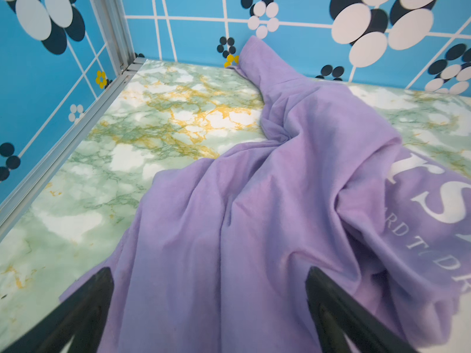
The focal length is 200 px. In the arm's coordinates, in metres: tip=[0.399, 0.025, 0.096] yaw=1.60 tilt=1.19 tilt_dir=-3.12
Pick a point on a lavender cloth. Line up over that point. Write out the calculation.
Lavender cloth: pixel (305, 199)
Going straight down, the gripper lands at: (204, 302)
Offset right in the picture ~ 0.083 m
Offset up in the picture ~ 0.064 m
Picture right, in the arm's axes = (cos(yaw), sin(yaw)) = (cos(1.60), sin(1.60)) = (-0.029, 1.000)
Picture up, in the arm's axes = (-sin(yaw), cos(yaw)) = (-1.000, -0.029)
Move = offset right * picture right + offset up * picture up = 0.083 * (-0.029, 1.000) + 0.064 * (-1.000, -0.029) = (-0.066, 0.081) m
Goal = tip + move = (0.399, 0.025) + (-0.066, 0.081) = (0.333, 0.106) m
Distance to move = sqrt((-0.066)**2 + 0.081**2) = 0.104 m
Lined up to begin with (within 0.02 m)? 0.104 >= 0.02, so no
